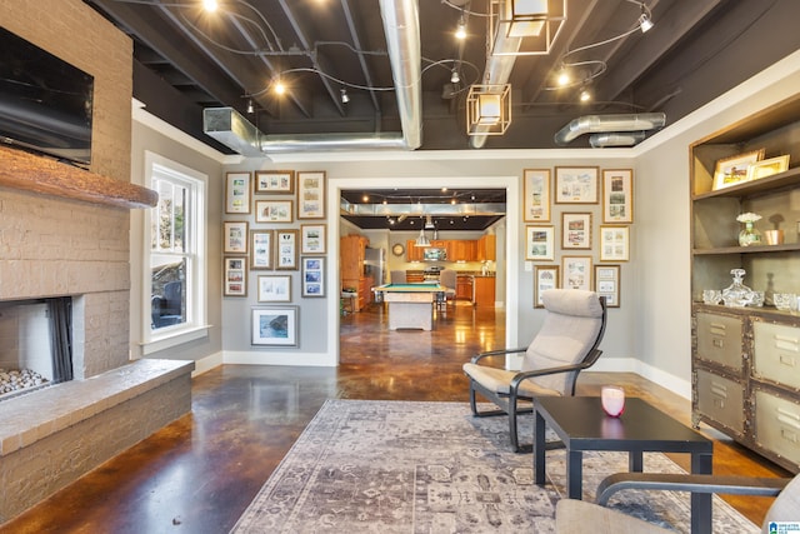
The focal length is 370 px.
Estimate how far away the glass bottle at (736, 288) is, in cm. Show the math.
Endpoints: (738, 268), (738, 307)
Physical size ≈ 26.6 cm
Apparent size = 307 − 268 = 39 px
Distance = focal length × physical size ÷ apparent size = 370 × 26.6 ÷ 39 = 252.4 cm
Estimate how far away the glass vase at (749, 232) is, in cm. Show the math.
Endpoints: (749, 221), (749, 246)
Physical size ≈ 16.2 cm
Apparent size = 246 − 221 = 25 px
Distance = focal length × physical size ÷ apparent size = 370 × 16.2 ÷ 25 = 239.8 cm
